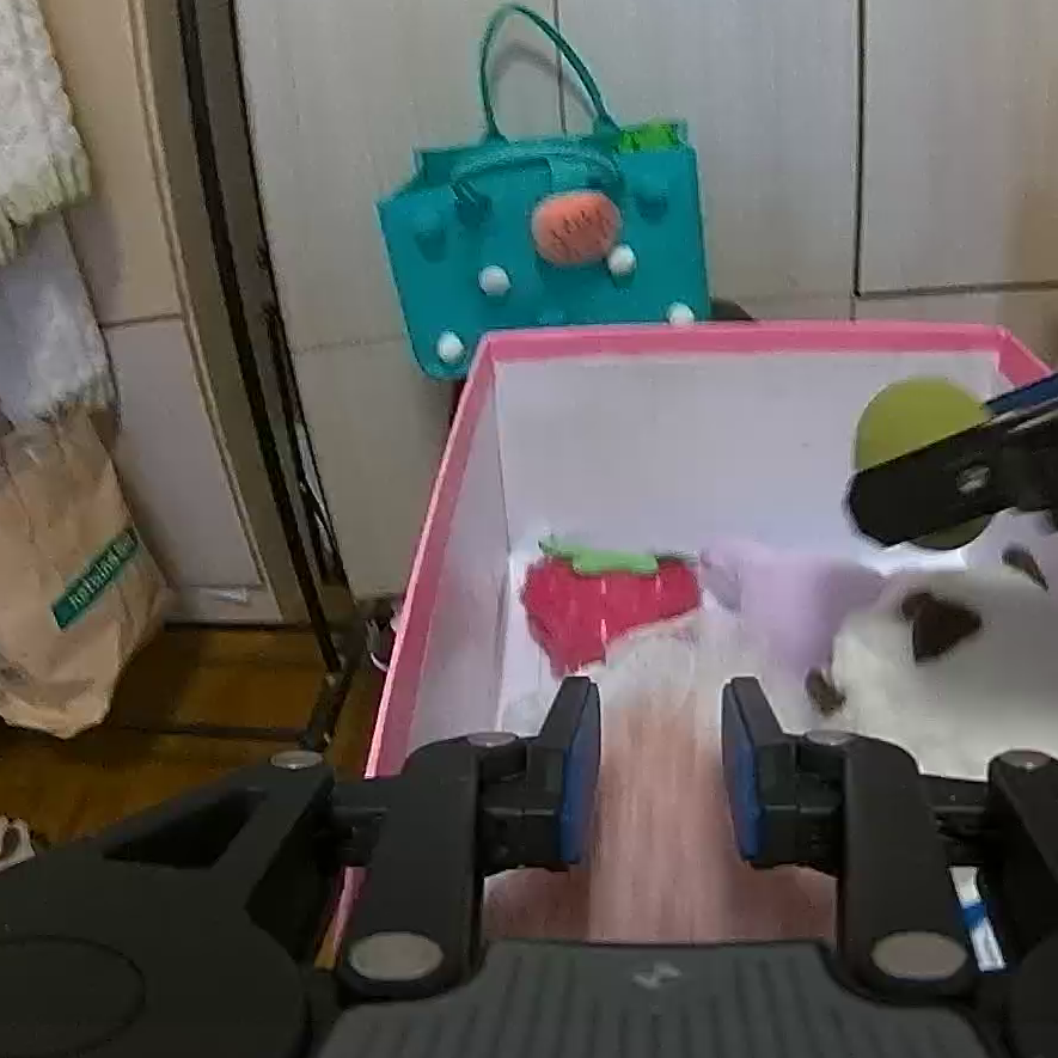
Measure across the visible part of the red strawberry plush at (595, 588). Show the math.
Physical span ≈ 5.3 cm
Opposite edges: (528, 626), (659, 554)
Span in pixels = √((659 − 528)² + (626 − 554)²) = 149 px
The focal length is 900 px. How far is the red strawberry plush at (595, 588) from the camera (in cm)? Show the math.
Distance = focal length × physical span / span in pixels = 900 × 5.3 / 149 = 32.0 cm
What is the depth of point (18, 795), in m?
1.010
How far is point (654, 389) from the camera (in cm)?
33.6
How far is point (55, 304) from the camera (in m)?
0.955
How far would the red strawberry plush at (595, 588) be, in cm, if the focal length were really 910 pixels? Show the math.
Distance = focal length × physical span / span in pixels = 910 × 5.3 / 149 = 32.4 cm
